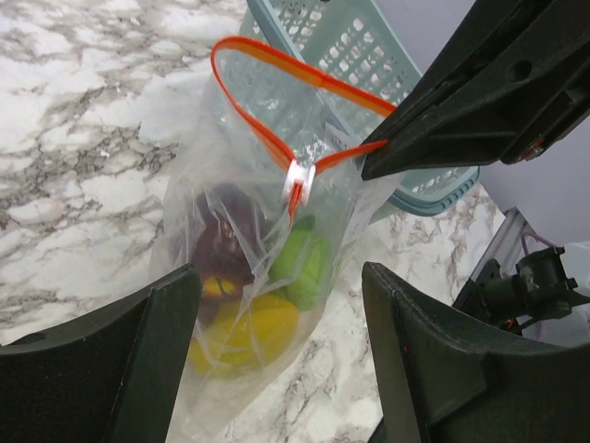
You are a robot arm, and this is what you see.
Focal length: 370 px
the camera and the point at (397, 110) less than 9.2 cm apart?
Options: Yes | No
No
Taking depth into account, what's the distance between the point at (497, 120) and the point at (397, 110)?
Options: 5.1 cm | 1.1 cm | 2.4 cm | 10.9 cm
5.1 cm
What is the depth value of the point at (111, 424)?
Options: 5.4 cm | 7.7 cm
7.7 cm
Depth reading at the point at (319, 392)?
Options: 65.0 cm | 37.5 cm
37.5 cm
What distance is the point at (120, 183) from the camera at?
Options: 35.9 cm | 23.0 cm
35.9 cm
